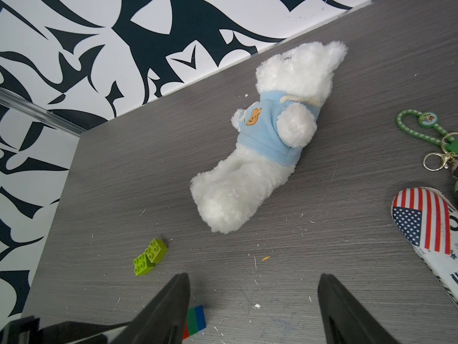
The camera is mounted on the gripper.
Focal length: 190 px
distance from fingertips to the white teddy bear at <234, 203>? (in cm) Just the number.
12.9
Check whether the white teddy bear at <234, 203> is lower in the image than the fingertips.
No
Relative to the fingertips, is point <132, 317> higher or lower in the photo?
Lower
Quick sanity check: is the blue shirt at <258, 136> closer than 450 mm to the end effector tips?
Yes
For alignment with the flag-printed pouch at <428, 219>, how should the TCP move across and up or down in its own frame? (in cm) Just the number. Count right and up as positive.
[19.4, -5.3]
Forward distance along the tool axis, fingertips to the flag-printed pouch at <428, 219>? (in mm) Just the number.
113
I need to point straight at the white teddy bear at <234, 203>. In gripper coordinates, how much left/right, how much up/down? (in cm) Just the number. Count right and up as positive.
[-2.8, -3.9]
